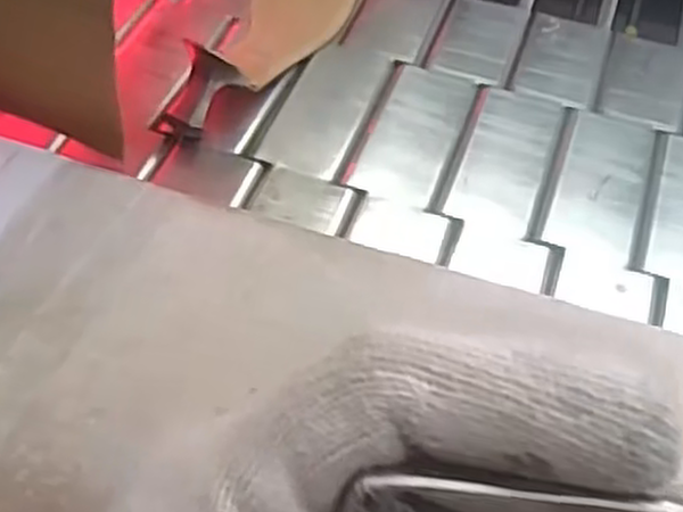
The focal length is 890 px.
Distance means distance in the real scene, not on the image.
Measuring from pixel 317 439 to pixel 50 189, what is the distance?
37.1 centimetres

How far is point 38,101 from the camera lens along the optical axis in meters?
0.489

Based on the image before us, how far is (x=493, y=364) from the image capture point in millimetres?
155

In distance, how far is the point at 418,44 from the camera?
2.118 feet

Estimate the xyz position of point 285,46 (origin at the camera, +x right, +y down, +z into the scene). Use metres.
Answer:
(-0.040, -0.152, 0.637)

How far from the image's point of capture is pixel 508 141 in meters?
0.591

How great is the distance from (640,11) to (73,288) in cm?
81.0

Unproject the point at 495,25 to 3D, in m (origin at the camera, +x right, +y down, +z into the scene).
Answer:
(0.118, -0.177, 0.664)

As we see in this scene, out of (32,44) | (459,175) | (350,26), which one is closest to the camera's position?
(32,44)

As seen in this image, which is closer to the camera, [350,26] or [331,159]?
[331,159]

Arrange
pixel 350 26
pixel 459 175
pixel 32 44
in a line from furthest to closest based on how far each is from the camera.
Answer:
pixel 350 26 → pixel 459 175 → pixel 32 44

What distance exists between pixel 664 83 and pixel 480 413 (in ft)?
1.797

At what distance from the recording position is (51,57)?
0.463m

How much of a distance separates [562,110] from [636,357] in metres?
0.238

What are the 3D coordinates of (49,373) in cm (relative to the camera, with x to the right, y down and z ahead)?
(-13.6, 5.4, 43.4)

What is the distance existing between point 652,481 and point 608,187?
0.447 meters

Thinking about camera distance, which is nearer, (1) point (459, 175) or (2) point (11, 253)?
(2) point (11, 253)

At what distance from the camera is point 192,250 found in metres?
0.469

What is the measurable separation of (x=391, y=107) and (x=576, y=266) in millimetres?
169

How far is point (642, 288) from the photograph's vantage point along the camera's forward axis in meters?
0.523

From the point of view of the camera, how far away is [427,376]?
0.154m

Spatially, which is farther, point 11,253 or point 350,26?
point 350,26

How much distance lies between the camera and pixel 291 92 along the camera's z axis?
0.614 metres
